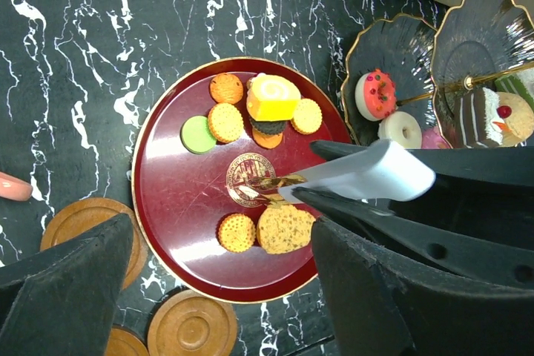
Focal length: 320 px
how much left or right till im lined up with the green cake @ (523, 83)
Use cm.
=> right: 36.0
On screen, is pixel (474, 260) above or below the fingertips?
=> below
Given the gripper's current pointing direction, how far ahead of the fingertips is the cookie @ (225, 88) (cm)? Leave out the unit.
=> 25.9
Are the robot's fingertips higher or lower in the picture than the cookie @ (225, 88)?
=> lower
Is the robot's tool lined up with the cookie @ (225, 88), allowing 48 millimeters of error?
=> nope
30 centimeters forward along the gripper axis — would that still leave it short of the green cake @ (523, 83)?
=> nope
